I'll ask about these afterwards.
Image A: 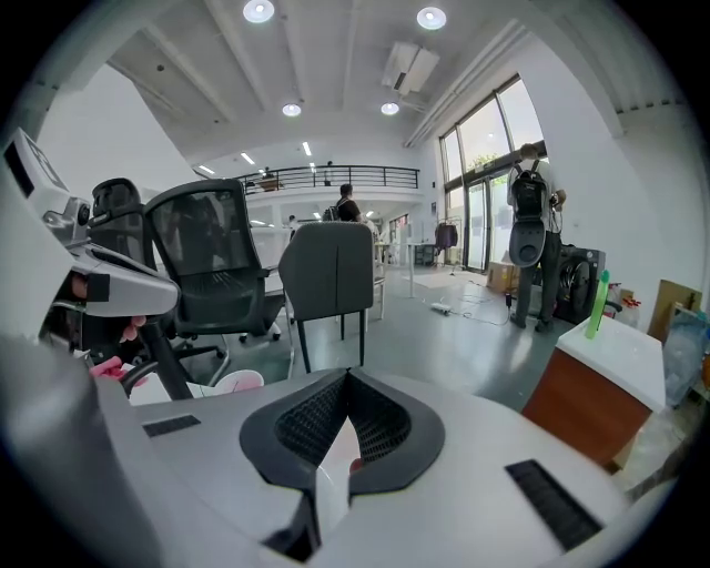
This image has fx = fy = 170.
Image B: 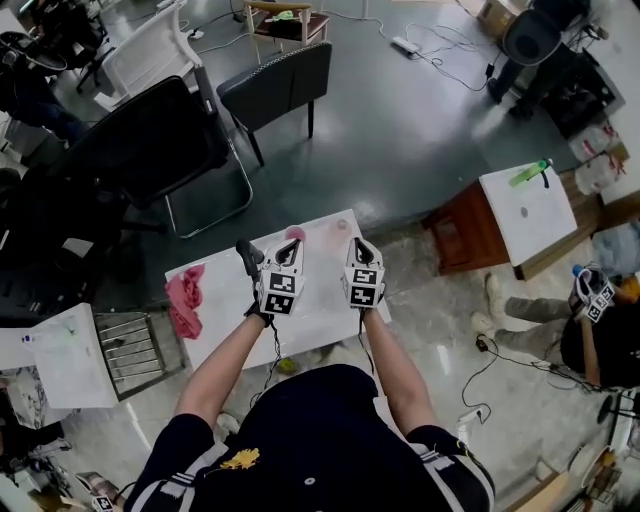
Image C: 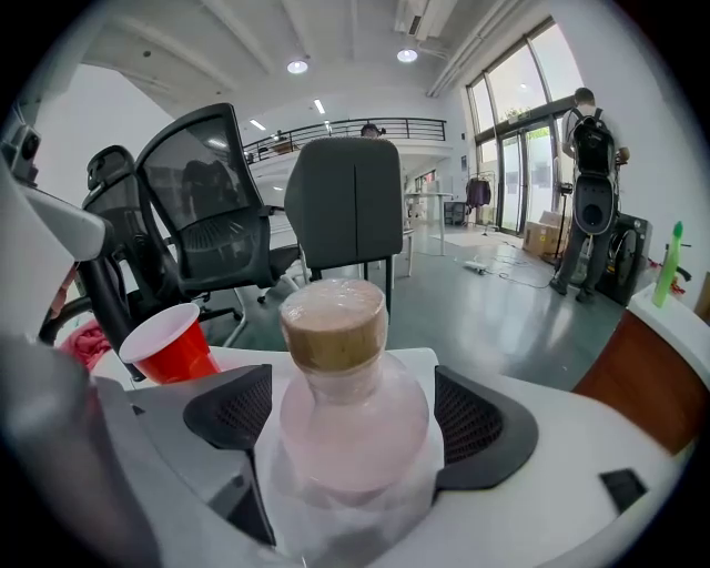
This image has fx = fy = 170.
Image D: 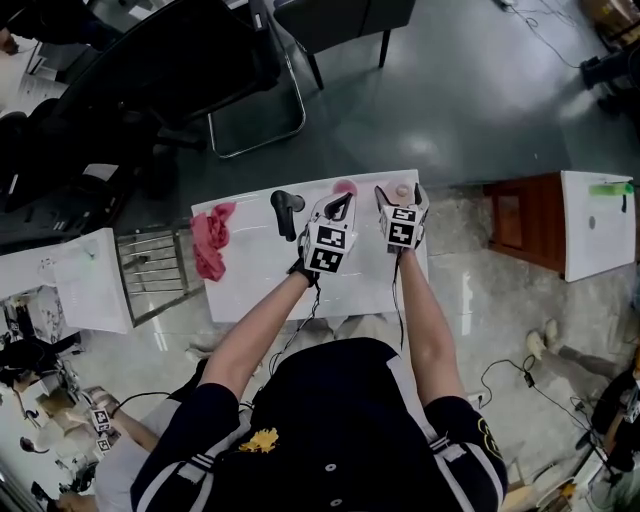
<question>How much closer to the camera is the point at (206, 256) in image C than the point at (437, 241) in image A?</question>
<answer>3.86 m</answer>
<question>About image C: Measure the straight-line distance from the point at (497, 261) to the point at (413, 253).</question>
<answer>1.06 m</answer>
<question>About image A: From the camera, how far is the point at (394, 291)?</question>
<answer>2.57 m</answer>
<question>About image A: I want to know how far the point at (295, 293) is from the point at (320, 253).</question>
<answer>0.19 m</answer>
